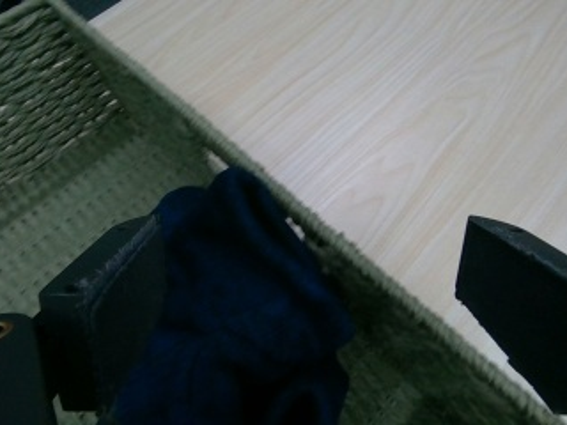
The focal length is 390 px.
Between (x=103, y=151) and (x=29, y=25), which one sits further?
(x=103, y=151)

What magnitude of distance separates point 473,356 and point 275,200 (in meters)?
0.097

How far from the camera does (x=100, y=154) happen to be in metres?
0.325

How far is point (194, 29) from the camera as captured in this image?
1.309ft

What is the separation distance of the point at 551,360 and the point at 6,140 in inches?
13.70

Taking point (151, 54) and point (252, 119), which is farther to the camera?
point (151, 54)

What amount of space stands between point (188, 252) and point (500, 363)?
0.211m

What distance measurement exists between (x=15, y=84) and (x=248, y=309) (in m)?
0.243

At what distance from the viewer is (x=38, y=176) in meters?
0.317

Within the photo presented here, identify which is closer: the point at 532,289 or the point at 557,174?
the point at 532,289

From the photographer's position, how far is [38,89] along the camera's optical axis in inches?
10.95

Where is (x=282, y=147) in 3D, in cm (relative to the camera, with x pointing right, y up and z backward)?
(-0.1, 5.5, -32.6)

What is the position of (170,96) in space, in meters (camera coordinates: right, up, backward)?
(-0.058, 0.060, -0.196)

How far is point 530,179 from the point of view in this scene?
0.302m

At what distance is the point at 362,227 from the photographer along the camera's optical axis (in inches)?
11.46

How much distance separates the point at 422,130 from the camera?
12.86 inches

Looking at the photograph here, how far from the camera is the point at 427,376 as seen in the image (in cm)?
19.3

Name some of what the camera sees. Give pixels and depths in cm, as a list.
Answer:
- dark blue cloth (248,300): 15.9 cm
